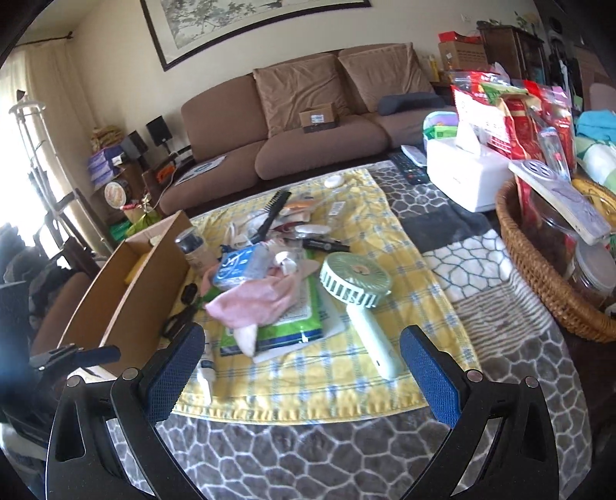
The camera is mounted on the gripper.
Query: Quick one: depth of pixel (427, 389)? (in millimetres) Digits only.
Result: 77
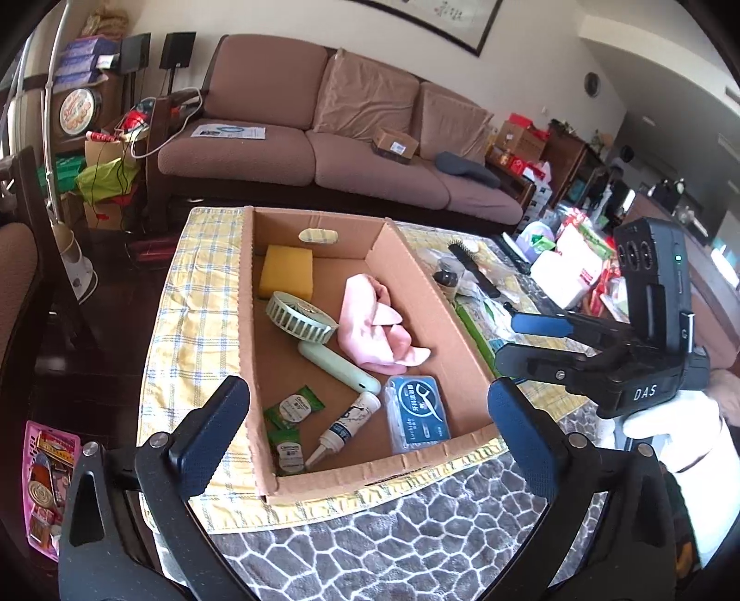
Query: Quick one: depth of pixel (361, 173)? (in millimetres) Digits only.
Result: 1039
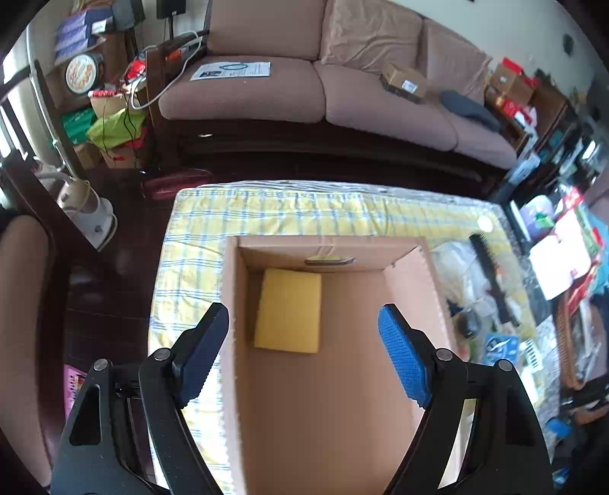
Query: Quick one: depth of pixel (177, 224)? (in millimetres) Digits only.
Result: 328
